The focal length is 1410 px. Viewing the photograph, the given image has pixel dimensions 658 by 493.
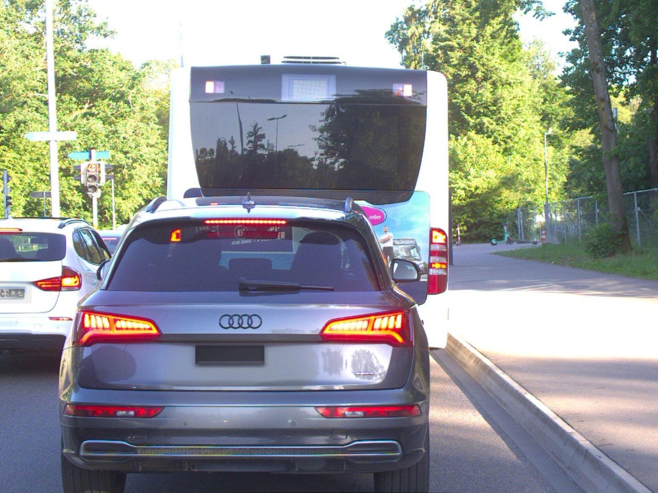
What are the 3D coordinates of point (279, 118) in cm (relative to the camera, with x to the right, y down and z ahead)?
(-44, -111, 1233)

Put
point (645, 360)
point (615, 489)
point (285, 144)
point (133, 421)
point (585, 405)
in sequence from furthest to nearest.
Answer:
1. point (645, 360)
2. point (285, 144)
3. point (585, 405)
4. point (615, 489)
5. point (133, 421)

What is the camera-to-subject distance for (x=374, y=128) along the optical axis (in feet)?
40.5

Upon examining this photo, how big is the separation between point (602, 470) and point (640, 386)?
3.47m

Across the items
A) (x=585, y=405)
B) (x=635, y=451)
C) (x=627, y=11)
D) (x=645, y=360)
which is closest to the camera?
(x=635, y=451)

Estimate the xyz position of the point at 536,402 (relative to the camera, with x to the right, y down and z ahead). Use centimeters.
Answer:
(157, 118, 1069)

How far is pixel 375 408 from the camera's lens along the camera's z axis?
6568mm

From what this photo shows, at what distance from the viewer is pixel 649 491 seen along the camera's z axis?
7.15 metres

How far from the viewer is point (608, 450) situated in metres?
8.32

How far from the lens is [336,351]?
6594mm

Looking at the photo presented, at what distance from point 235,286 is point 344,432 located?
0.85 meters

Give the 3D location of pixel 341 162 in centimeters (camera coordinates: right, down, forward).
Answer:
(11, -73, 1235)

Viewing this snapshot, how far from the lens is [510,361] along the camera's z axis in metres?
13.5

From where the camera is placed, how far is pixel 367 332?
6701 mm

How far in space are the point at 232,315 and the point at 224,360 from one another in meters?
0.24

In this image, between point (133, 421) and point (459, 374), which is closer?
point (133, 421)

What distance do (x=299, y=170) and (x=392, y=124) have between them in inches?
36.0

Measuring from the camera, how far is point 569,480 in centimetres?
838

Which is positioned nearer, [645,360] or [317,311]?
[317,311]

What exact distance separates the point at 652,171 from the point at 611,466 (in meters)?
47.9

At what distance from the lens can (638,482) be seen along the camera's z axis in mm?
7373

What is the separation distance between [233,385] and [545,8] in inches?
1539

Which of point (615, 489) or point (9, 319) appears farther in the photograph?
point (9, 319)
